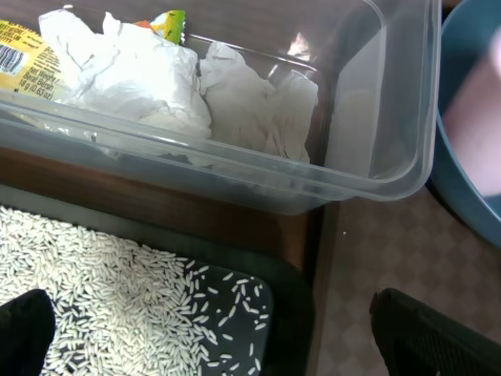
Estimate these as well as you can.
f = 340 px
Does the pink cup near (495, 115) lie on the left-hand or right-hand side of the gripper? Right
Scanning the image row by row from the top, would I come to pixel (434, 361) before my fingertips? No
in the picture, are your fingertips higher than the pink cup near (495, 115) No
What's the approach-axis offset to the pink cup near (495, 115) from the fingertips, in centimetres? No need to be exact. 11 cm
